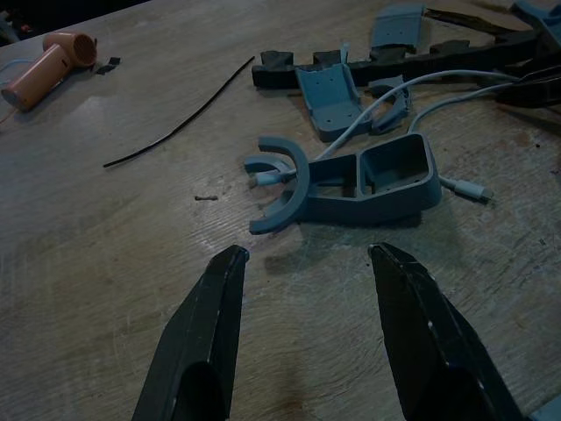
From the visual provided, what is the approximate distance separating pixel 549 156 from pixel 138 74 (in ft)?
1.26

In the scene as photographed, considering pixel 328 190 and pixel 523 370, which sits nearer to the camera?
pixel 523 370

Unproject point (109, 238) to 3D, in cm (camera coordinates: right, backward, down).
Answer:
(-11.7, -23.8, 1.8)

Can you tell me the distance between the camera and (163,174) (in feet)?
0.90

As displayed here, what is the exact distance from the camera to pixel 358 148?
0.844 feet

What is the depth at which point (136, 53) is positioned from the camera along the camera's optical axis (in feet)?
1.39

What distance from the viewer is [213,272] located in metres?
0.09

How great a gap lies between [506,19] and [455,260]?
279 millimetres

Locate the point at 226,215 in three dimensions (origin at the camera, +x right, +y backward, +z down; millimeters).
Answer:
(-38, -238, 3)

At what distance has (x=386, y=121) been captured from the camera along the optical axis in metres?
0.26

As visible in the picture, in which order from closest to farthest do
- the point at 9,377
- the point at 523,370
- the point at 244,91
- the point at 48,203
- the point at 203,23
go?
1. the point at 523,370
2. the point at 9,377
3. the point at 48,203
4. the point at 244,91
5. the point at 203,23

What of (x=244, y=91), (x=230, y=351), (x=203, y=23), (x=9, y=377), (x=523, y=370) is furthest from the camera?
(x=203, y=23)

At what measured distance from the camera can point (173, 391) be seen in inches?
2.38

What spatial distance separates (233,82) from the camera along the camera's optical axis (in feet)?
1.15

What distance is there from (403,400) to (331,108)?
9.52 inches

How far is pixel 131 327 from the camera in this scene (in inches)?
7.68

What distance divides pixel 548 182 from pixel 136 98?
35.2 centimetres

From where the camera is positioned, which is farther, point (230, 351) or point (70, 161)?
point (70, 161)

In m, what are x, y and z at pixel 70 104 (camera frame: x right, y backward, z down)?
(-0.220, -0.365, -0.109)

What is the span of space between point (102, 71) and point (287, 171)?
12.11 inches

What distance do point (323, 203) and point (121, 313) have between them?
131 millimetres

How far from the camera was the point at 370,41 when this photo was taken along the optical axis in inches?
14.30

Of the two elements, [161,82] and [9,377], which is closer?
[9,377]
